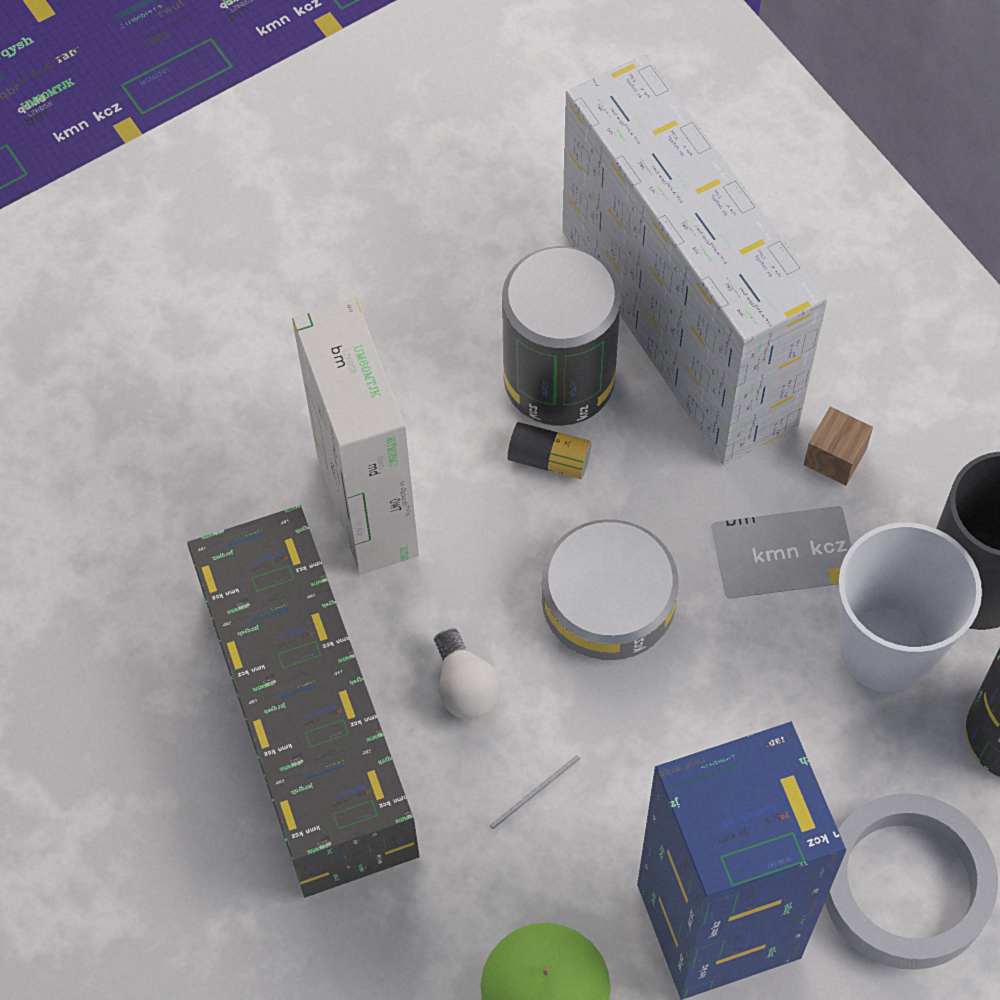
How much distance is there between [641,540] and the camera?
1396mm

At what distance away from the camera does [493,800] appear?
1.358m

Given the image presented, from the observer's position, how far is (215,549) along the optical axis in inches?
53.32

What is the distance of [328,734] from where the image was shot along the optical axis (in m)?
1.300

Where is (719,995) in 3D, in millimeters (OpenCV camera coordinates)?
(128, 289, 1304)

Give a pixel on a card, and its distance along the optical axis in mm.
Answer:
(781, 551), 1429 mm

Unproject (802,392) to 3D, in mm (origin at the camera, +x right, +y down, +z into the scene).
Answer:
(193, -68, 1425)

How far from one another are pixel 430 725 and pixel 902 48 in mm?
745

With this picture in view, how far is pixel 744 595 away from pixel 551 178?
340 mm

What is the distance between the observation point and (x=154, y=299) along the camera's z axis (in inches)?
59.83

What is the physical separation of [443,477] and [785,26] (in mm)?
693

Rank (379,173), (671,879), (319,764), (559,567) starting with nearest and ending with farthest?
(671,879), (319,764), (559,567), (379,173)

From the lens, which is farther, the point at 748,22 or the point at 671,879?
the point at 748,22

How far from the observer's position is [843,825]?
4.342 ft

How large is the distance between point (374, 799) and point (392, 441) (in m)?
0.206

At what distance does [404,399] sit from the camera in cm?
148.3

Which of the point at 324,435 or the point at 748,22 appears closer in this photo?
the point at 324,435

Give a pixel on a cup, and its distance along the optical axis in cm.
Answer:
(904, 603), 139.8 cm

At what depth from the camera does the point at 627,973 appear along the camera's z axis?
131.0 centimetres
